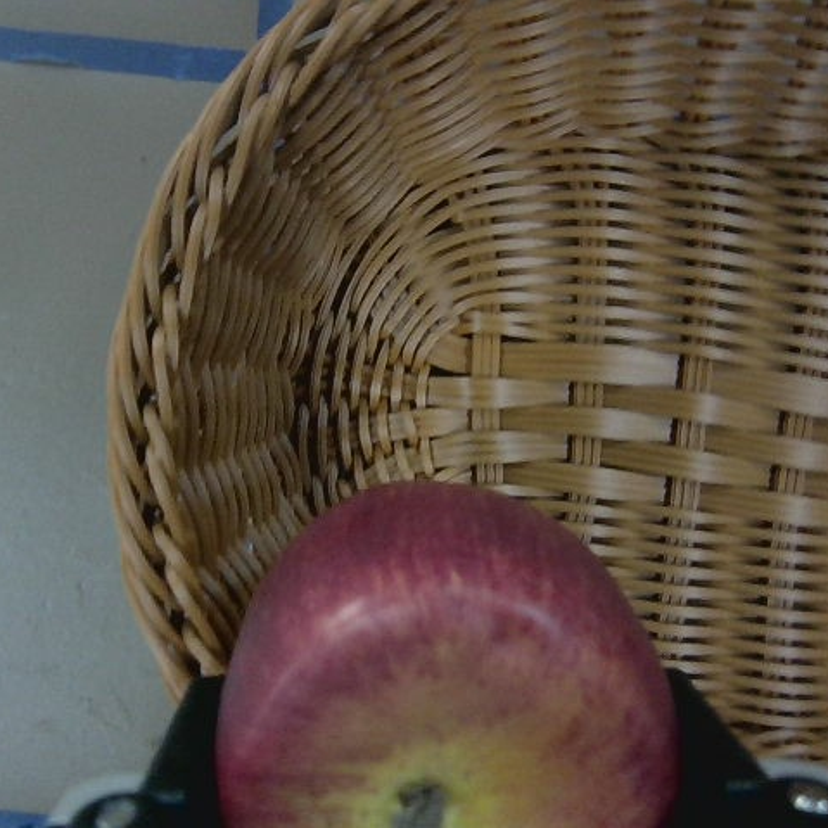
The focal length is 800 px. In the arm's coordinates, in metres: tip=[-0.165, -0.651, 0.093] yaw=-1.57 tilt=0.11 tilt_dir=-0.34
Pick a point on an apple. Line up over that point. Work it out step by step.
Apple: at (445, 664)
Spot straight below the gripper: (433, 704)
Error right in the picture ≈ -0.003 m
Error up in the picture ≈ 0.022 m
Picture right, in the arm's axes = (cos(yaw), sin(yaw)) = (cos(-1.57), sin(-1.57)) = (0.001, -1.000)
Picture up, in the arm's axes = (-sin(yaw), cos(yaw)) = (1.000, 0.001)
Move = error right × picture right + error up × picture up = -0.003 × (0.001, -1.000) + 0.022 × (1.000, 0.001) = (0.022, 0.003) m
Target = tip + move = (-0.165, -0.651) + (0.022, 0.003) = (-0.143, -0.648) m
Distance to move = √(0.022² + 0.003²) = 0.022 m
Lined up to begin with (within 0.02 m)? 0.022 ≥ 0.02, so no
